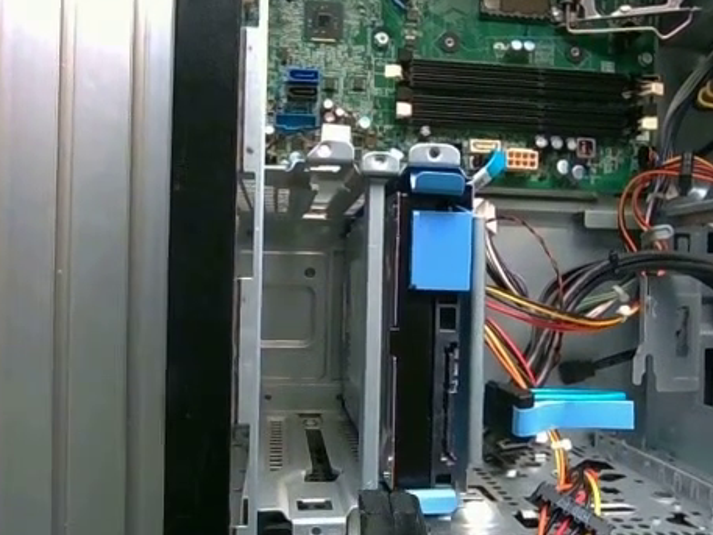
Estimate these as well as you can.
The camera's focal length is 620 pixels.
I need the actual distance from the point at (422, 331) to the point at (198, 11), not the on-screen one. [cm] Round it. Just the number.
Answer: 12
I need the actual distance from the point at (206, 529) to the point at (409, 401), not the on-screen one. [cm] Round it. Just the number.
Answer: 7
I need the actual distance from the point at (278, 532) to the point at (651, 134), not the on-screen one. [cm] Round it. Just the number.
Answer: 31
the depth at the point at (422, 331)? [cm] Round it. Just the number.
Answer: 21
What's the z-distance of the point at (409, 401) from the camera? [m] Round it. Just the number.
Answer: 0.21
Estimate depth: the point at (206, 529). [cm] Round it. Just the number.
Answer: 18
